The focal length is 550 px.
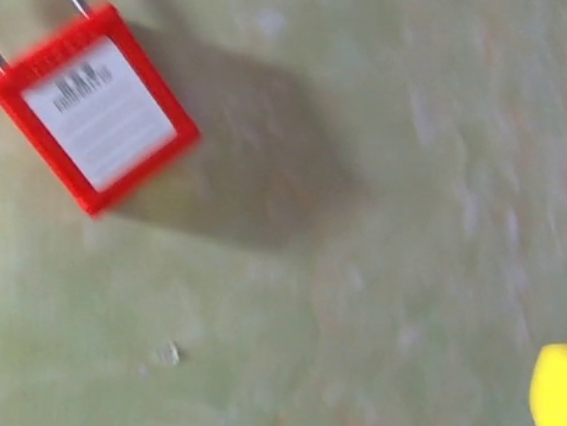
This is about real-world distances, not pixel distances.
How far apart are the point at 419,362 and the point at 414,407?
0.019 metres

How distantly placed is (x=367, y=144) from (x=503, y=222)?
7.6 centimetres

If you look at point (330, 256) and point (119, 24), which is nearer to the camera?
point (119, 24)

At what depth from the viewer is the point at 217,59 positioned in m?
0.170

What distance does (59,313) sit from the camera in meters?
0.164

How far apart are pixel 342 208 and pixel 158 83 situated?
84 millimetres

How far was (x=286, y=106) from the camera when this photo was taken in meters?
0.183

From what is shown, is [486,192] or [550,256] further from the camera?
[550,256]

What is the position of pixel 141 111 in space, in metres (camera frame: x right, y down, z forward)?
(-0.038, -0.027, 0.143)

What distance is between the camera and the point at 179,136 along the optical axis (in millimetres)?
150

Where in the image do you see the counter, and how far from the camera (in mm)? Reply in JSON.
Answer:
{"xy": [475, 112], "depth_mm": 218}

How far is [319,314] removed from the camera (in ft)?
0.667

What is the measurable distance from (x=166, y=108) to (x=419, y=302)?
0.427 ft

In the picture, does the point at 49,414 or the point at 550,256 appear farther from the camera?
the point at 550,256

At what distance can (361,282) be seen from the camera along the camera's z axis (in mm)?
209

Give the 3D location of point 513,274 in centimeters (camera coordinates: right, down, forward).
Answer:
(9.8, 2.6, 24.2)

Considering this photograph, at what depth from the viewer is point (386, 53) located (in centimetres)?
19.6

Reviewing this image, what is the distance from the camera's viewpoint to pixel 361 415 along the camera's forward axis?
22.0 centimetres

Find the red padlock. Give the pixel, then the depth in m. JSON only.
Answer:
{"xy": [91, 119], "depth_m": 0.138}
